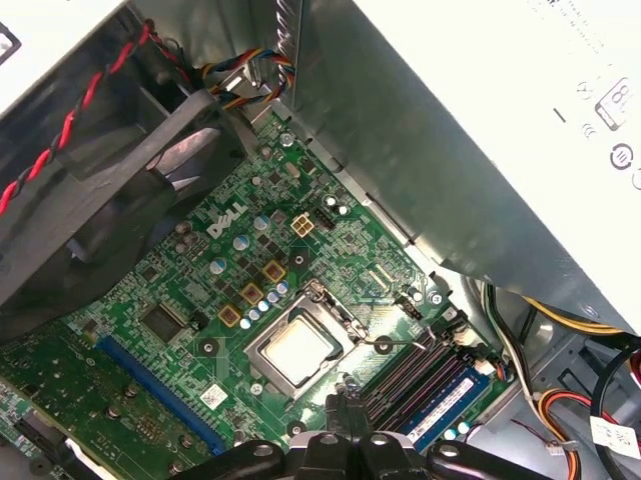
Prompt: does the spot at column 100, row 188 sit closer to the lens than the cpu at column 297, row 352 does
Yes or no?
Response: yes

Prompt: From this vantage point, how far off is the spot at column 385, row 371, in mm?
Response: 248

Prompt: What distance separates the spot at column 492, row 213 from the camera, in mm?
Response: 120

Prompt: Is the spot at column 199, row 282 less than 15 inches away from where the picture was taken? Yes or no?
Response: yes

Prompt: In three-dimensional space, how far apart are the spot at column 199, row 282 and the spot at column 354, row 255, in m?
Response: 0.093

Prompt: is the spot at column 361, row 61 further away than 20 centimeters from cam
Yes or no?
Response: no

